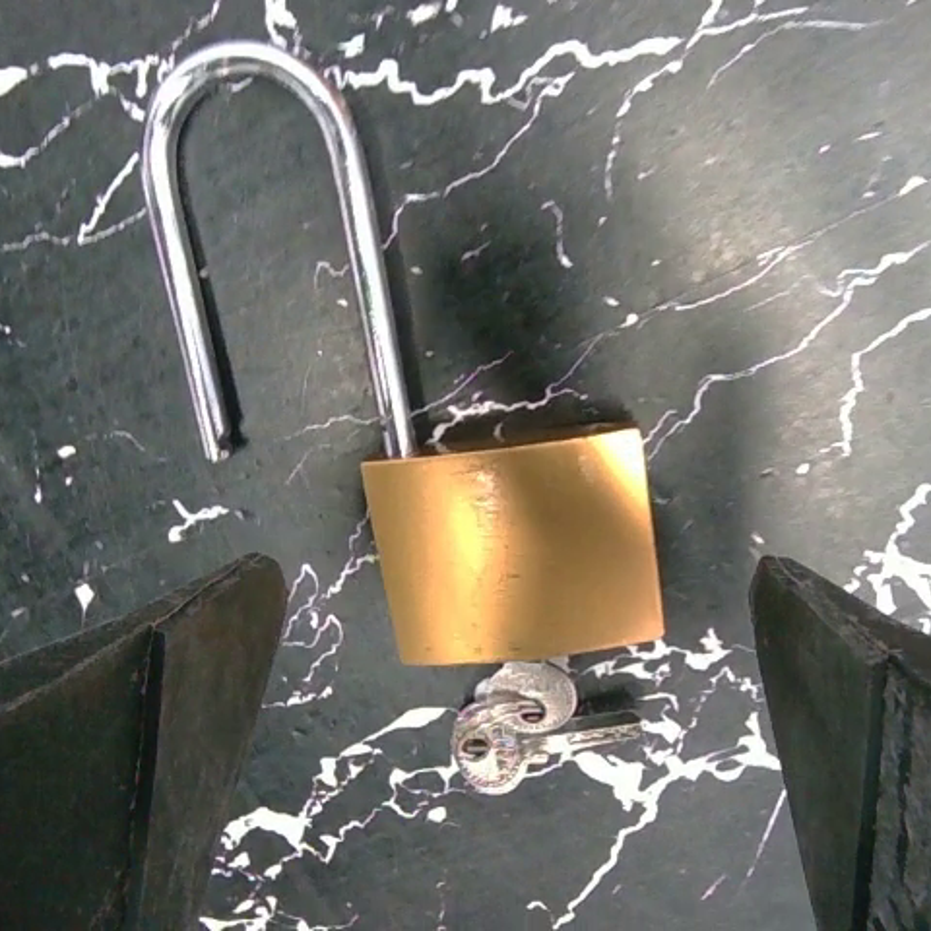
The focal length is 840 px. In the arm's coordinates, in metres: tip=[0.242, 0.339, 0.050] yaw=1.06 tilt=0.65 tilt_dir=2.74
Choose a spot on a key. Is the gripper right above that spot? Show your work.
Key: pixel (534, 679)
Where the gripper would land: (524, 537)
Error right in the picture ≈ 0.002 m
Error up in the picture ≈ -0.034 m
Picture right, in the arm's axes = (cos(yaw), sin(yaw)) = (cos(1.06), sin(1.06)) = (0.489, 0.872)
Picture up, in the arm's axes = (-sin(yaw), cos(yaw)) = (-0.872, 0.489)
Move = error right × picture right + error up × picture up = 0.002 × (0.489, 0.872) + (-0.034) × (-0.872, 0.489) = (0.031, -0.015) m
Goal = tip + move = (0.242, 0.339) + (0.031, -0.015) = (0.273, 0.324) m
Distance to move = √(0.031² + (-0.015)²) = 0.034 m
Lined up (within 0.02 m)? 0.034 ≥ 0.02, so no
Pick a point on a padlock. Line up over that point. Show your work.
Padlock: pixel (511, 522)
Where the gripper would land: (524, 537)
Error right in the picture ≈ -0.003 m
Error up in the picture ≈ 0.003 m
Picture right, in the arm's axes = (cos(yaw), sin(yaw)) = (cos(1.06), sin(1.06)) = (0.489, 0.872)
Picture up, in the arm's axes = (-sin(yaw), cos(yaw)) = (-0.872, 0.489)
Move = error right × picture right + error up × picture up = -0.003 × (0.489, 0.872) + 0.003 × (-0.872, 0.489) = (-0.004, -0.001) m
Goal = tip + move = (0.242, 0.339) + (-0.004, -0.001) = (0.238, 0.338) m
Distance to move = √((-0.004)² + (-0.001)²) = 0.004 m
Lined up to begin with (within 0.02 m)? 0.004 < 0.02, so yes
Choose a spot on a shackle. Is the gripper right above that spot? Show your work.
Shackle: pixel (231, 59)
Where the gripper would land: (524, 537)
Error right in the picture ≈ -0.056 m
Error up in the picture ≈ 0.092 m
Picture right, in the arm's axes = (cos(yaw), sin(yaw)) = (cos(1.06), sin(1.06)) = (0.489, 0.872)
Picture up, in the arm's axes = (-sin(yaw), cos(yaw)) = (-0.872, 0.489)
Move = error right × picture right + error up × picture up = -0.056 × (0.489, 0.872) + 0.092 × (-0.872, 0.489) = (-0.108, -0.004) m
Goal = tip + move = (0.242, 0.339) + (-0.108, -0.004) = (0.134, 0.335) m
Distance to move = √((-0.108)² + (-0.004)²) = 0.108 m
Lined up (within 0.02 m)? 0.108 ≥ 0.02, so no
